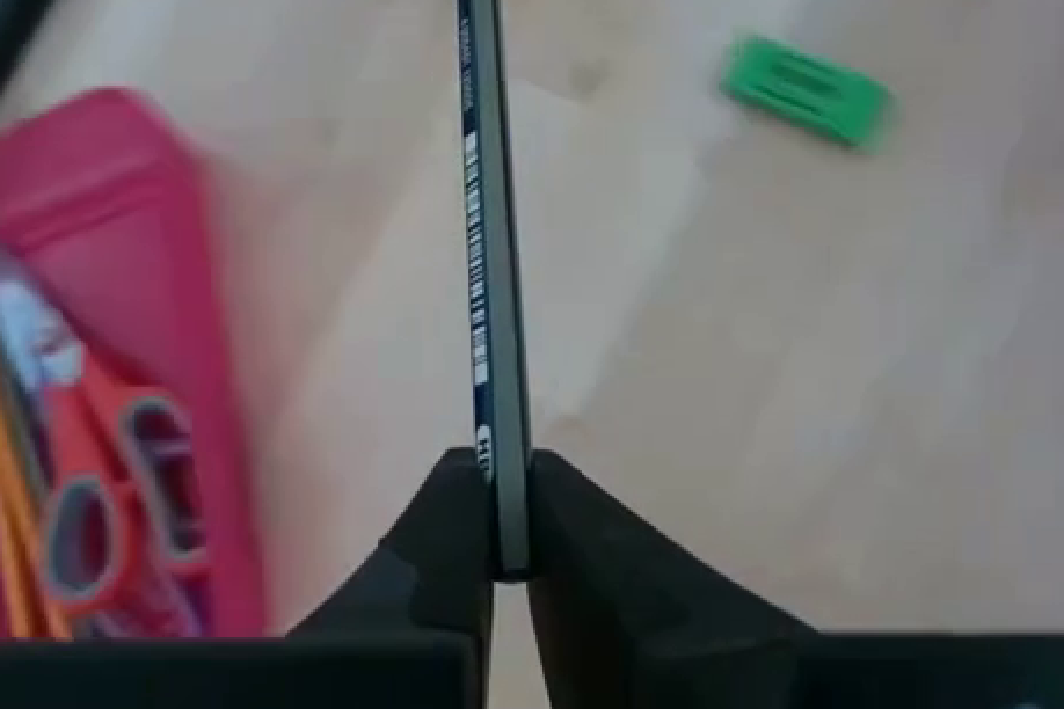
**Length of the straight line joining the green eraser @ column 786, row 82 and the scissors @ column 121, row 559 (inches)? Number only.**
10.4

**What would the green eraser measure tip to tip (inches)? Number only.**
1.9

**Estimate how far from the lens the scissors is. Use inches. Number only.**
9.6

